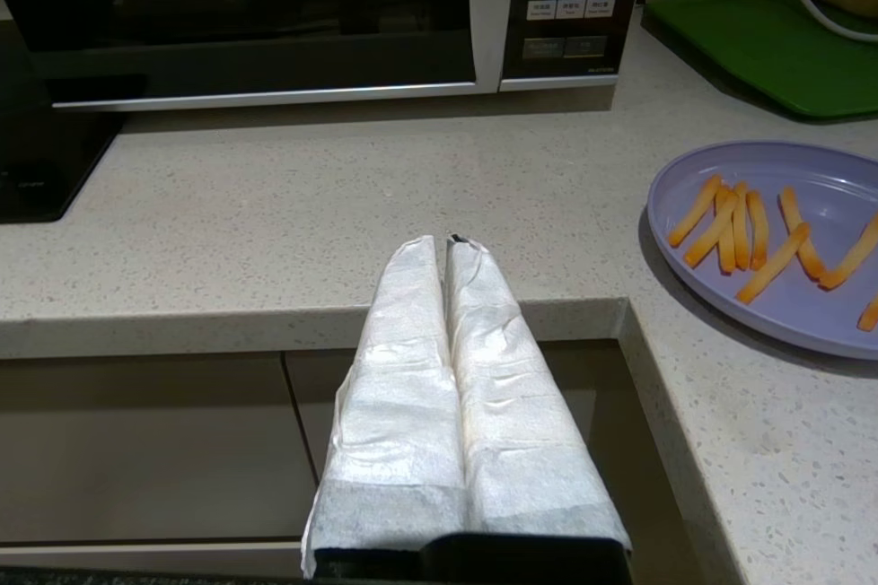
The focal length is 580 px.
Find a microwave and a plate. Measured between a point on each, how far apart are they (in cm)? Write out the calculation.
Microwave: at (155, 37), depth ≈ 44.6 cm
Plate: at (846, 185), depth ≈ 36.8 cm
Difference in the image plane ≈ 49.5 cm
Depth difference = 44.6 − 36.8 = 7.8 cm
Distance = √(difference in the image plane² + depth difference²) = √(49.5² + 7.8²) = 50.1 cm
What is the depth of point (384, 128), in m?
0.474
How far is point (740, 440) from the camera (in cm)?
26.7
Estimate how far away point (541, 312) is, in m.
0.339
